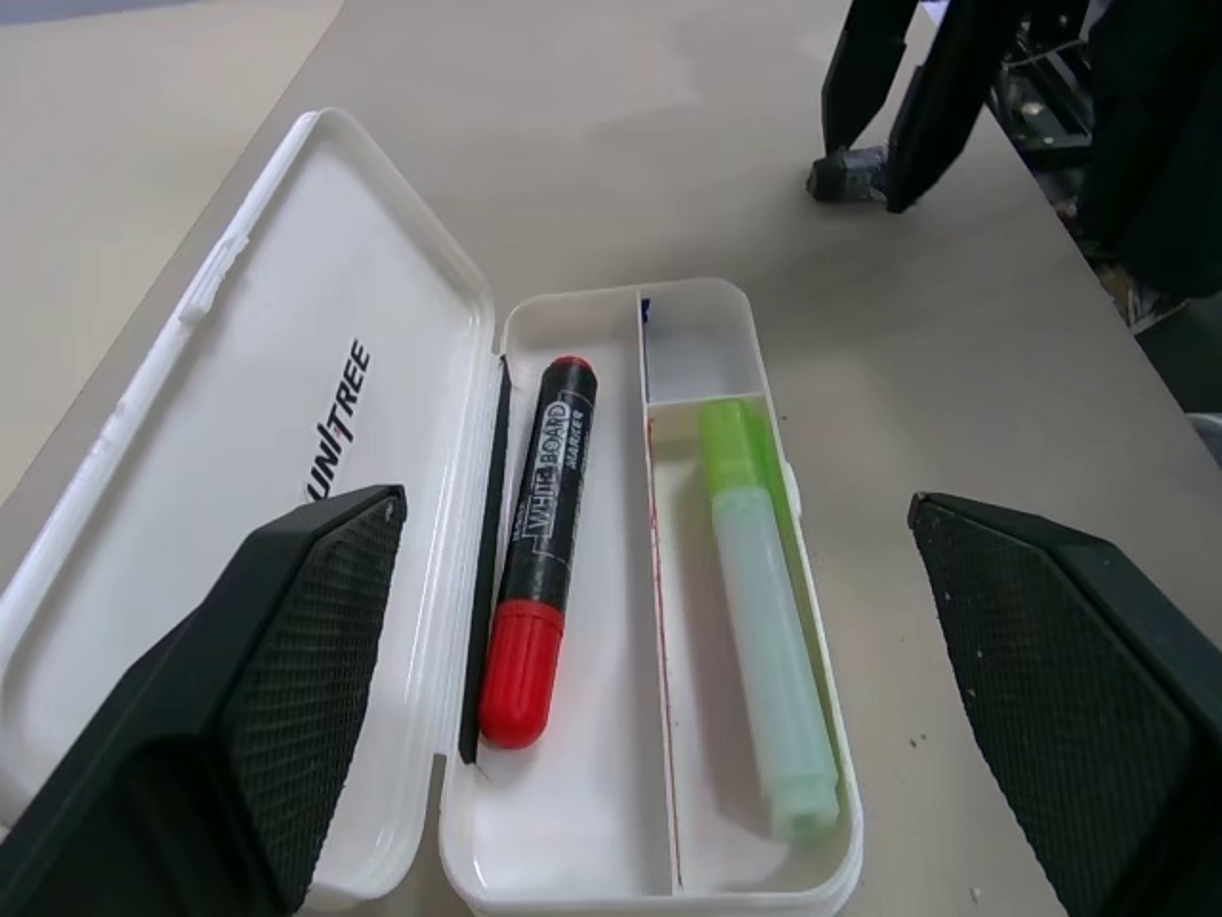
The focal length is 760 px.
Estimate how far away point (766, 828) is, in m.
0.161
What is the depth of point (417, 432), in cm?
21.6
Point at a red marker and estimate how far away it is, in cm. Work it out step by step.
Pixel: (527, 625)
Edge pixels: (507, 546), (570, 557)
Apparent size = √((570 - 507)² + (557 - 546)²) = 64 px
Real size ≈ 1.7 cm
Depth = focal length × real size / apparent size = 760 × 1.7 / 64 = 20.2 cm
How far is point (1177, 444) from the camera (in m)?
0.215
